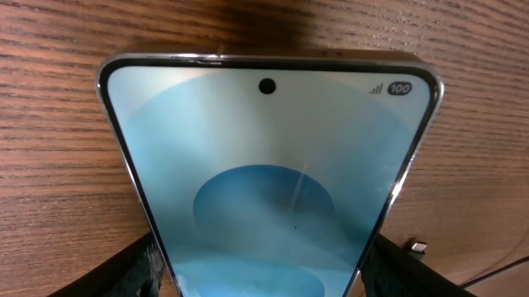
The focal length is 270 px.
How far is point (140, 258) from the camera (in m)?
0.08
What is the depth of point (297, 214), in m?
0.08
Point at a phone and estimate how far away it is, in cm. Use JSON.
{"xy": [269, 139], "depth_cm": 6.2}
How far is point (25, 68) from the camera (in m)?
0.06
